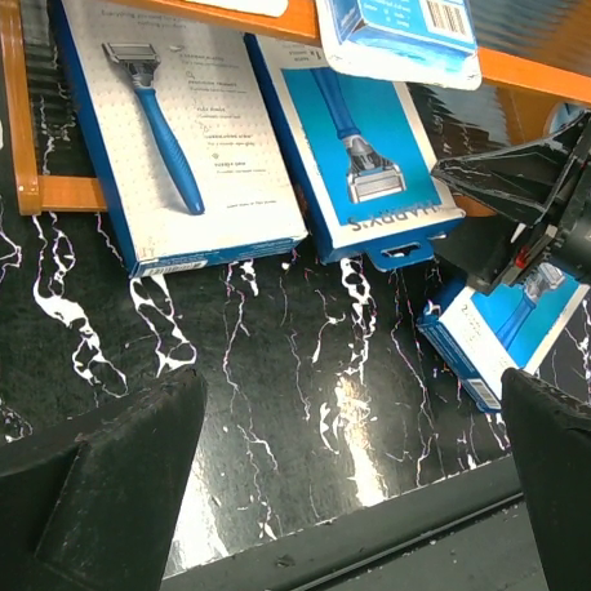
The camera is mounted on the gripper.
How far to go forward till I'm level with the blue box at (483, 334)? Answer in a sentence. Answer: To be level with the blue box at (483, 334), the gripper must still advance 19 centimetres.
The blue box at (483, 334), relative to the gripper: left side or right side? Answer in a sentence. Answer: To reach the blue box at (483, 334), the hand has to go right.
